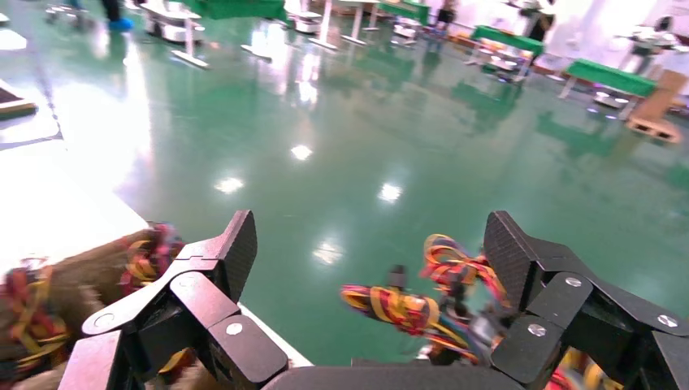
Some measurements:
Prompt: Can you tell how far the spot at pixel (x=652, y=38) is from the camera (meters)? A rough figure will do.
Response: 3.70 meters

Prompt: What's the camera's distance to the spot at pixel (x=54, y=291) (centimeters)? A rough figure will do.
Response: 36 centimeters

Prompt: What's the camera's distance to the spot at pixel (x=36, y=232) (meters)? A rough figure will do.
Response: 0.73 meters

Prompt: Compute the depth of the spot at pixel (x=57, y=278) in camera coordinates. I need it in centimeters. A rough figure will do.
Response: 37 centimeters

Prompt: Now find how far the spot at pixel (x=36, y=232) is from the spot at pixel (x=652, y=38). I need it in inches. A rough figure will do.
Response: 204 inches

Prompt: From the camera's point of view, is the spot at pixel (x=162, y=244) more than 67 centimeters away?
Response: nope

